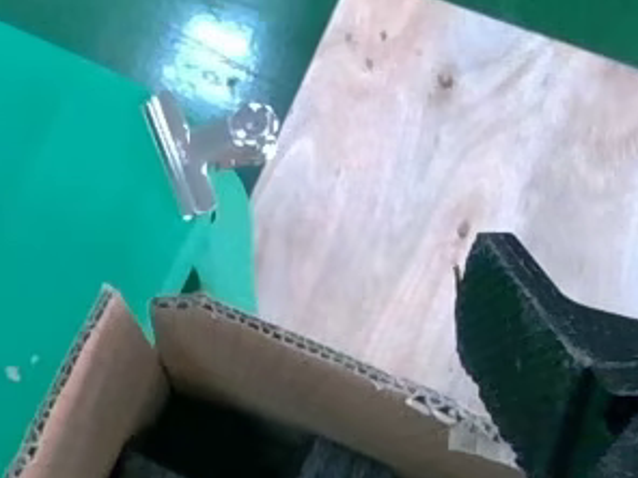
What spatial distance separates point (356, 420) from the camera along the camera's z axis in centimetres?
42.6

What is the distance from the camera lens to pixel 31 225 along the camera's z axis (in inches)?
20.55

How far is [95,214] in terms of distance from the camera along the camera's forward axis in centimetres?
52.8

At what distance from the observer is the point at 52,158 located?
0.532 metres

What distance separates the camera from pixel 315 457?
443 mm

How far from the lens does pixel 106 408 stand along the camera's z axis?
40.3cm

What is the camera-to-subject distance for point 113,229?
1.731ft

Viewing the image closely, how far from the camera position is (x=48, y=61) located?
0.544m

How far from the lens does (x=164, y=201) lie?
1.751 ft
